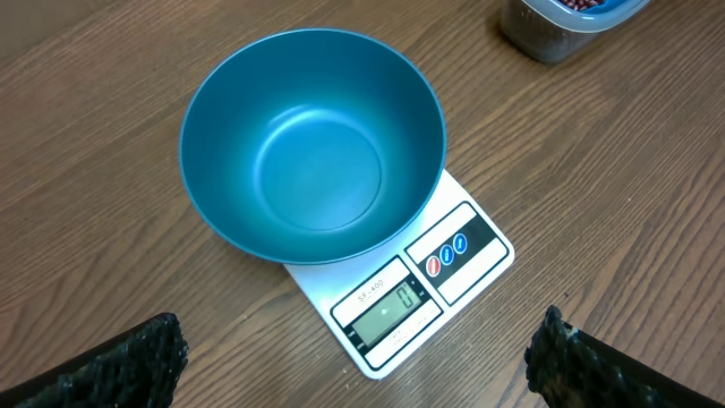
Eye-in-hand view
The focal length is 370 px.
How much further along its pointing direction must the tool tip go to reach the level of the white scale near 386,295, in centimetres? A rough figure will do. 15 cm
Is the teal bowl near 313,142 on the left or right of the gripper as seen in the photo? left
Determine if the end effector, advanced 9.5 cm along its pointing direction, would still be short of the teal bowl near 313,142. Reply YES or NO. YES
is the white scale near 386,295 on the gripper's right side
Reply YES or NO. YES
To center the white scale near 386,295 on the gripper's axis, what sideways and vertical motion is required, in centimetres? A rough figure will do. right: 2 cm and down: 11 cm
